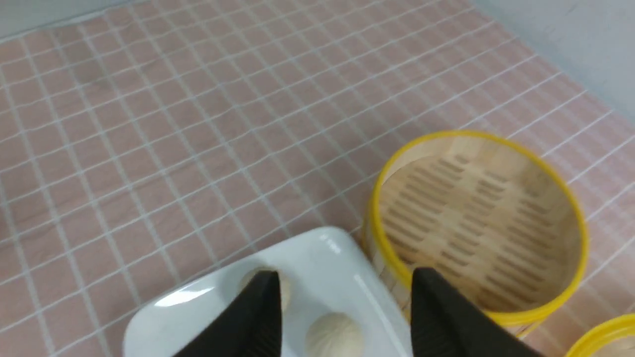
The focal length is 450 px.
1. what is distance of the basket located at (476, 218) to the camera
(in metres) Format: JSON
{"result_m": 0.524}
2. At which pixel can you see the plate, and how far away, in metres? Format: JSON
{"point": [307, 253], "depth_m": 0.498}
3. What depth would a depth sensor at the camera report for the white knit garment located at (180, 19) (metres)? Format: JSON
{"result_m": null}
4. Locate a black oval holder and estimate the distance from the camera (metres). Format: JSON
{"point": null, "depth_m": null}
